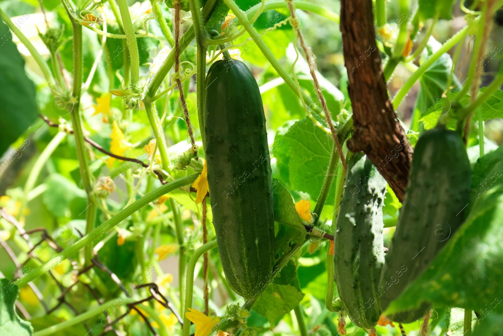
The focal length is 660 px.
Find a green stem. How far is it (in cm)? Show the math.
Position in the image: (80, 136)
Opposite edges: (72, 19), (90, 263)
Span in pixels = √((90 - 72)² + (263 - 19)²) = 245 px
Actual span ≈ 16.9 cm
Depth = focal length · actual span / span in pixels = 660 · 16.9 / 245 = 45.5 cm
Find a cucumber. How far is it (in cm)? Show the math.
Position in the image: (239, 176)
Opposite edges: (229, 59), (251, 297)
Span in pixels = √((251 - 229)² + (297 - 59)²) = 239 px
Actual span ≈ 13.2 cm
Depth = focal length · actual span / span in pixels = 660 · 13.2 / 239 = 36.5 cm
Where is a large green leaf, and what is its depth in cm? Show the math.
Position in the image: (431, 82)
Opposite edges: (415, 130), (440, 44)
Span in pixels = √((440 - 415)² + (130 - 44)²) = 90 px
Actual span ≈ 6.4 cm
Depth = focal length · actual span / span in pixels = 660 · 6.4 / 90 = 46.9 cm
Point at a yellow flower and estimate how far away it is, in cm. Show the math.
Position in the image: (117, 143)
Opposite edges: (110, 166), (117, 122)
Span in pixels = √((117 - 110)² + (166 - 122)²) = 45 px
Actual span ≈ 3.2 cm
Depth = focal length · actual span / span in pixels = 660 · 3.2 / 45 = 46.9 cm
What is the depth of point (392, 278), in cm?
31.5
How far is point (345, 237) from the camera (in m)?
0.35
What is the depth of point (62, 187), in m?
0.63
